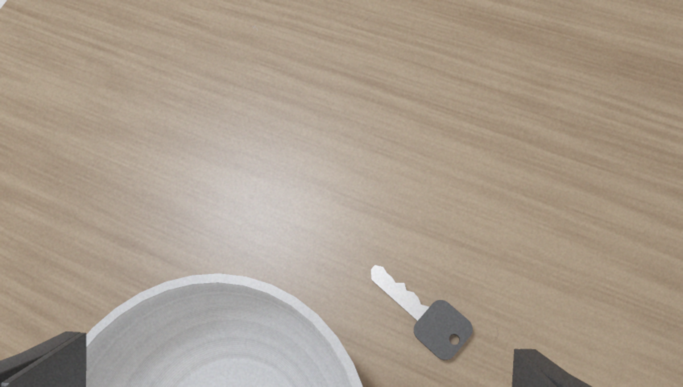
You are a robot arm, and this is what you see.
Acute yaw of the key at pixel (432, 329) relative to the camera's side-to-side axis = 43 degrees
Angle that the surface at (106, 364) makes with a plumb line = 23 degrees
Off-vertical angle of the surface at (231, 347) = 54 degrees
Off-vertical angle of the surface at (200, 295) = 20 degrees
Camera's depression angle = 68 degrees
